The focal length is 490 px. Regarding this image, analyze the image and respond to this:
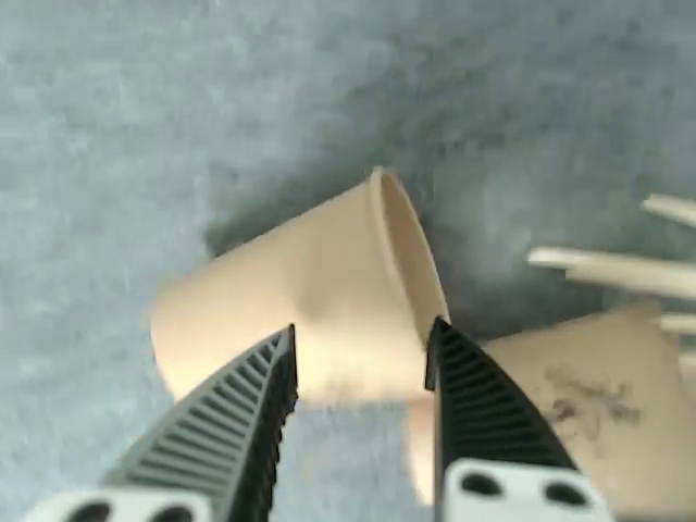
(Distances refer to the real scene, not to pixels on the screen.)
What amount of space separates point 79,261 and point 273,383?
4.83 inches

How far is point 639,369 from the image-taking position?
14.8cm

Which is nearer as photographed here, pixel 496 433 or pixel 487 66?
pixel 496 433

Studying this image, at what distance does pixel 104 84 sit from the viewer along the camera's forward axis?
17.2cm

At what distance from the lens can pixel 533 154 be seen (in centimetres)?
18.3

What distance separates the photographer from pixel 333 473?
217 millimetres

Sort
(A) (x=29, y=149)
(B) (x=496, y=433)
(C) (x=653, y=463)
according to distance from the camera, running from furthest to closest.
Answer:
1. (A) (x=29, y=149)
2. (C) (x=653, y=463)
3. (B) (x=496, y=433)

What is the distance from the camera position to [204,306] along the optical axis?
0.515ft

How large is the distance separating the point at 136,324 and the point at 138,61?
0.324ft

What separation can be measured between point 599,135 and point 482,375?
121 mm

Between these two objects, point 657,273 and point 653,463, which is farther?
point 657,273

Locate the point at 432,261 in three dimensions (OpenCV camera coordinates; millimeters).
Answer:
(31, 0, 177)

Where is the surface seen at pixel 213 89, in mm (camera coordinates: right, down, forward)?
(-47, -61, 174)

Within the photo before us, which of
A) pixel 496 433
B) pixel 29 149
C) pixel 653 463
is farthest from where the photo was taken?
pixel 29 149

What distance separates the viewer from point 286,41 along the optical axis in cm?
17.1

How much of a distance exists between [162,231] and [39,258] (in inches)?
1.91

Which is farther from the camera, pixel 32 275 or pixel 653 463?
pixel 32 275

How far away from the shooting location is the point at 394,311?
0.128 m

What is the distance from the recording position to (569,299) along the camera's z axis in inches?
7.82

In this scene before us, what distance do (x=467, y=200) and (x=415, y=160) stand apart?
0.025 m

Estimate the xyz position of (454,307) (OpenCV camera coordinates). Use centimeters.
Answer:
(4.4, 1.8, 19.8)

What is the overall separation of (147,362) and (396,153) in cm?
13.0

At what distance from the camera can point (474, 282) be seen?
0.642 feet
